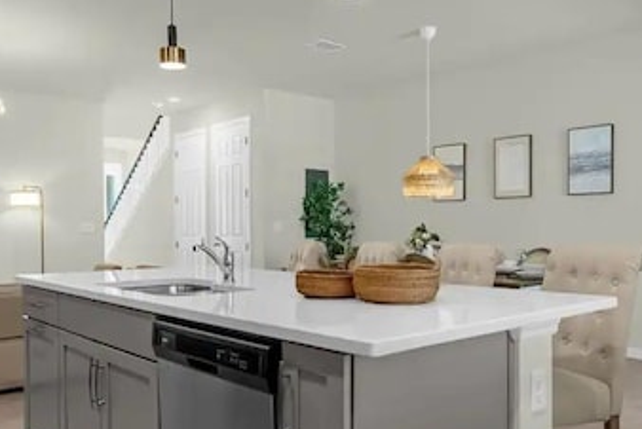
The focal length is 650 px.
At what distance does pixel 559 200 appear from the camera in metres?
5.97

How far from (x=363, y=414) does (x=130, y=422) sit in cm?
115

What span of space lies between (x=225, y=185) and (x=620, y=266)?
658 cm

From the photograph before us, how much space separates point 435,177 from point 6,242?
517 cm

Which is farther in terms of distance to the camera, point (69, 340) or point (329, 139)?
point (329, 139)

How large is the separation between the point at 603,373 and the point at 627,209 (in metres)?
3.64

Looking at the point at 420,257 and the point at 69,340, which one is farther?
the point at 69,340

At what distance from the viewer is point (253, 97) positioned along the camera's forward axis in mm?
7977

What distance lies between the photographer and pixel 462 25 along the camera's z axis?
5.38 m

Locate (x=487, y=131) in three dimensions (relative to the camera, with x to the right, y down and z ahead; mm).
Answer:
(1685, -827, 6596)

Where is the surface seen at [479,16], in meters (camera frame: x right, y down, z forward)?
(1.25, -1.55, 5.16)

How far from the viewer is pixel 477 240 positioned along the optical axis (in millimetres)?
6662

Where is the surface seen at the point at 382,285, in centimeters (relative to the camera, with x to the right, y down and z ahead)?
(19, 21, 193)

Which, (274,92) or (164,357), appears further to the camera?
(274,92)

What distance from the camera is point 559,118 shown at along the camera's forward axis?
19.7ft

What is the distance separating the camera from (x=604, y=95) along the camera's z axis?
18.7ft

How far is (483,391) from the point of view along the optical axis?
1.66m

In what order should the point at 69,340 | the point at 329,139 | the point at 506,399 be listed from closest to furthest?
the point at 506,399 → the point at 69,340 → the point at 329,139

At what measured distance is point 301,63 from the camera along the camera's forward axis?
666 centimetres

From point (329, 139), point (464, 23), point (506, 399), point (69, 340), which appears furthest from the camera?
point (329, 139)

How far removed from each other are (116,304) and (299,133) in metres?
5.98

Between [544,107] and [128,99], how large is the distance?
16.8ft

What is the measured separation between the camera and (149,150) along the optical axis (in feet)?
33.2
